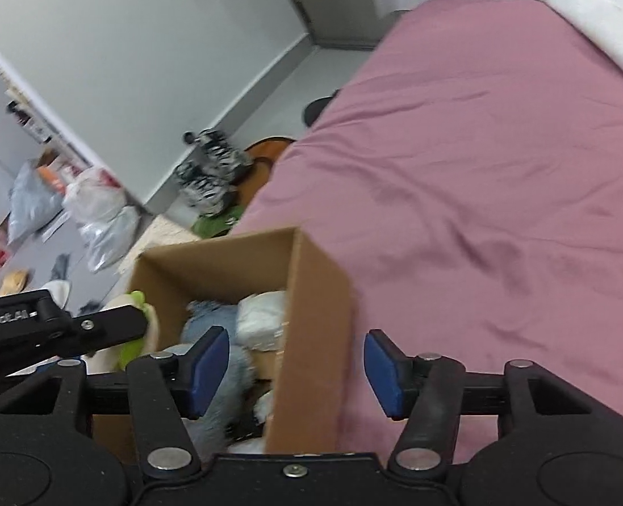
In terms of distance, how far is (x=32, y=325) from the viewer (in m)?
0.129

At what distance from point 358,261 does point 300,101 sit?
3.723ft

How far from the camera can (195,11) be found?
1148 millimetres

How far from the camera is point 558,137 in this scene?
1.007 ft

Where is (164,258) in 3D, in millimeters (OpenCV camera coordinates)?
(-115, 5, 320)

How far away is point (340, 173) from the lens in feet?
1.297

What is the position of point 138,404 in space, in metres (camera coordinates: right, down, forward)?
(-0.032, 0.029, 0.072)

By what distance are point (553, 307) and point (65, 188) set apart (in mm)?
1775

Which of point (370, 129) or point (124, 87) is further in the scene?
point (124, 87)

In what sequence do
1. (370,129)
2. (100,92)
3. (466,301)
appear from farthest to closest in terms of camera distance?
(100,92)
(370,129)
(466,301)

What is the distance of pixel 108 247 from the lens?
124.1 centimetres

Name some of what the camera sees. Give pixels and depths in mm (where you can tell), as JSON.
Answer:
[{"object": "plush", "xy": [131, 351]}, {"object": "box", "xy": [312, 309], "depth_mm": 251}]

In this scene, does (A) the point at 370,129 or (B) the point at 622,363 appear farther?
(A) the point at 370,129

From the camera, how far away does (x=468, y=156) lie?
34.1cm

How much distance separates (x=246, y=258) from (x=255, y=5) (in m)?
1.316

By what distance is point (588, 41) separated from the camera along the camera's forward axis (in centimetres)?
33.7

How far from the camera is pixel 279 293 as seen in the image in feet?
1.061

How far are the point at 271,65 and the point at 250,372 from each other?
1370 mm
